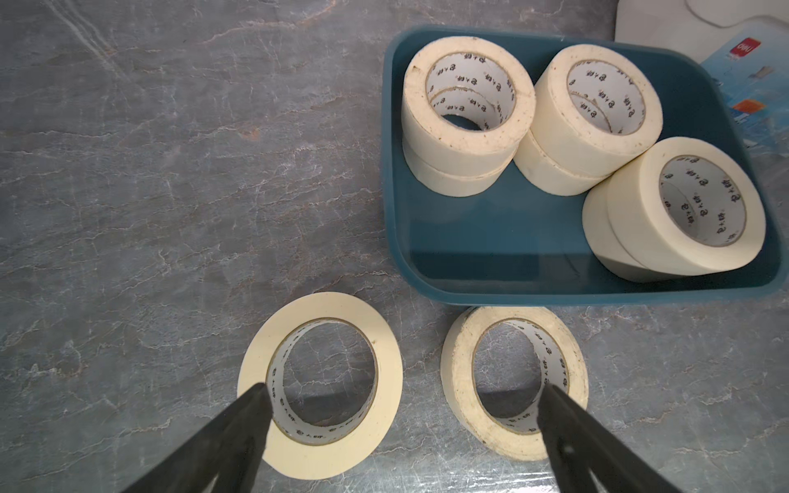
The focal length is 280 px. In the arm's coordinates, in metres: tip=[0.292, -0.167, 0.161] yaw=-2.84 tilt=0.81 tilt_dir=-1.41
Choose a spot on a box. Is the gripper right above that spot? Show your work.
Box: pixel (491, 296)
Spot straight below the gripper: (378, 369)
Gap right in the image: about 0.075 m
Gap up in the image: about 0.046 m
Image right, in the arm's axes = (cos(yaw), sin(yaw)) = (cos(-2.84), sin(-2.84)) = (-0.955, -0.297)
Image up, in the arm's axes = (-sin(yaw), cos(yaw)) = (0.297, -0.955)
Move = gap right * image right + gap up * image up = 0.075 * (-0.955, -0.297) + 0.046 * (0.297, -0.955) = (-0.058, -0.066) m
New position = tip + move = (0.292, -0.167) + (-0.058, -0.066) = (0.234, -0.233) m
Length of the move = sqrt((-0.058)^2 + (-0.066)^2) = 0.088 m
Lined up (within 0.02 m)? 0.088 >= 0.02, so no
